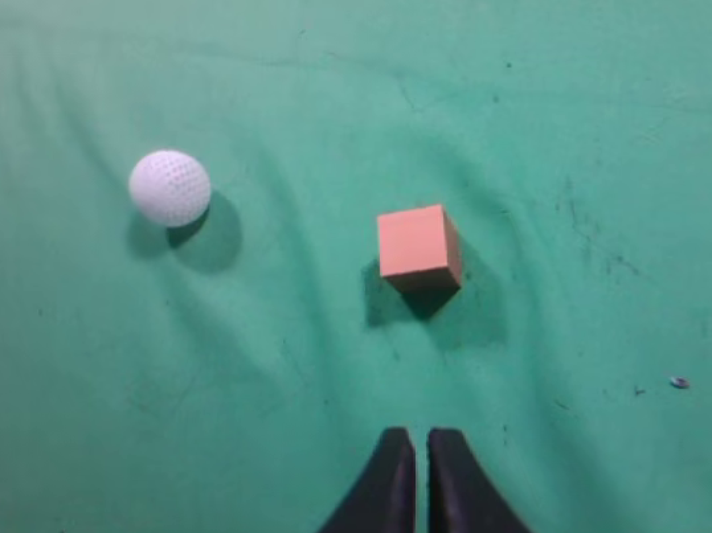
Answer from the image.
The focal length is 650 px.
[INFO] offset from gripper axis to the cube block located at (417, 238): 0.2 inches to the right and 1.0 inches down
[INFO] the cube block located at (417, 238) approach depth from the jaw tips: 6.9 inches
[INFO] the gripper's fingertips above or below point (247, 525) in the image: above
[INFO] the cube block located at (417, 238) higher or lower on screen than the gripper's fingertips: higher
